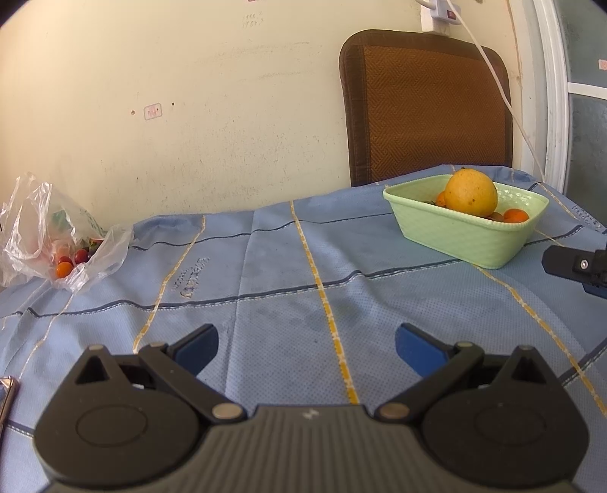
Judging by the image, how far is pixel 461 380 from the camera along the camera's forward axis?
0.071 m

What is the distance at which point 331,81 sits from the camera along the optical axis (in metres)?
0.404

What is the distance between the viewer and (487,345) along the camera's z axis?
0.532 ft

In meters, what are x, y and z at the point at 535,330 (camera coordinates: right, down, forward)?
(0.171, 0.053, 0.160)

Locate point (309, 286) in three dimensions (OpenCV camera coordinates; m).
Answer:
(-0.001, 0.023, 0.254)

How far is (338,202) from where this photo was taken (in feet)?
1.459

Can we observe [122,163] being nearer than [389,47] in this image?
No

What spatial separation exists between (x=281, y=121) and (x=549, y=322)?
1.498 ft

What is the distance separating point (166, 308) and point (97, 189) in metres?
0.380

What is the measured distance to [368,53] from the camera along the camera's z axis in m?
0.359

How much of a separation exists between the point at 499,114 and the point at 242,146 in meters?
0.526

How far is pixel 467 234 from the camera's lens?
23.5 cm

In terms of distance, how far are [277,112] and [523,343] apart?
457 millimetres

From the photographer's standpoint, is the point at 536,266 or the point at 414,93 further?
the point at 414,93

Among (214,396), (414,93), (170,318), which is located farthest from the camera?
(414,93)

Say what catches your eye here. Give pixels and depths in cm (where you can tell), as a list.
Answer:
- blue-clothed counter [272, 265]: 29.6 cm
- loose small fruits [64, 270]
- crumpled clear plastic bag [49, 234]

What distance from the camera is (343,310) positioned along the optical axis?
219 millimetres

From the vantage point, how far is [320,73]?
395 mm
